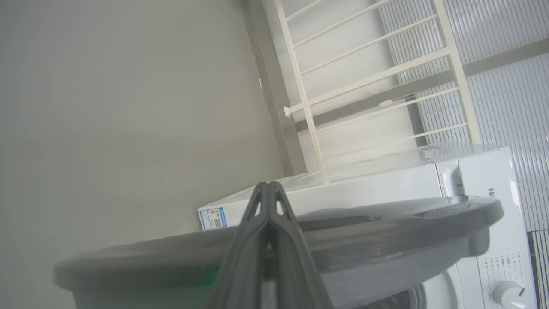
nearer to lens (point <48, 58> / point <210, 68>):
Point <48, 58>.
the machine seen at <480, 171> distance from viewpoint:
389 millimetres.
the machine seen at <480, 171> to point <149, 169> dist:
807 millimetres.
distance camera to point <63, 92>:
471 millimetres.
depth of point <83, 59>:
526 millimetres.
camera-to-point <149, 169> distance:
619 millimetres.
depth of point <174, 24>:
866 millimetres.
